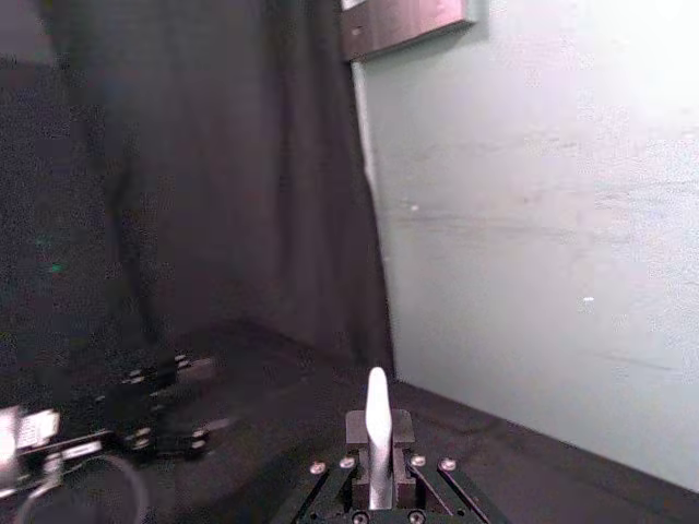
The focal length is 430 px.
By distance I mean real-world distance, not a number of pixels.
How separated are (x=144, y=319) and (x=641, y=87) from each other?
0.859 meters

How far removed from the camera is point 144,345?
0.800 meters

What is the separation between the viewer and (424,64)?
0.755 meters

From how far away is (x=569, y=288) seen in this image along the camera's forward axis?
68.1 centimetres

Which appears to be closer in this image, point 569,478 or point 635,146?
point 569,478

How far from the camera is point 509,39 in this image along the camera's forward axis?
645 millimetres

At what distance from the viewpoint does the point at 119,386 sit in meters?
0.379

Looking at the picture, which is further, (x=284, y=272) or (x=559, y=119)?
(x=284, y=272)

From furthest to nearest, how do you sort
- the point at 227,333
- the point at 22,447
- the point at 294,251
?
the point at 294,251, the point at 227,333, the point at 22,447

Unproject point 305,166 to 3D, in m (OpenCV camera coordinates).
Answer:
(-0.088, -0.194, 0.866)

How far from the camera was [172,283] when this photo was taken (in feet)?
2.652

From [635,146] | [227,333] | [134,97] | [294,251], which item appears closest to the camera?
[635,146]

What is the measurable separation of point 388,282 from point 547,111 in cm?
47.1

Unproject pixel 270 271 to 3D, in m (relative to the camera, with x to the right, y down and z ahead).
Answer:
(-0.163, 0.018, 0.895)

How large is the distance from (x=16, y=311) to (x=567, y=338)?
2.883 feet

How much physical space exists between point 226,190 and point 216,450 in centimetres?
49.3

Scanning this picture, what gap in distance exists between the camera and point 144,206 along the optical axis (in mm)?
751

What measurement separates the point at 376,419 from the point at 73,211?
714 millimetres

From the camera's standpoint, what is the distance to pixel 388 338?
0.967 m

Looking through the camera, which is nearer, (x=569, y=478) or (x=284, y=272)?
(x=569, y=478)

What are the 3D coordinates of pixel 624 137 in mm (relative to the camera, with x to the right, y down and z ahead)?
(372, -170, 576)

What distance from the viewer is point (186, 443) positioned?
0.336 m

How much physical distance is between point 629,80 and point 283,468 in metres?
0.637
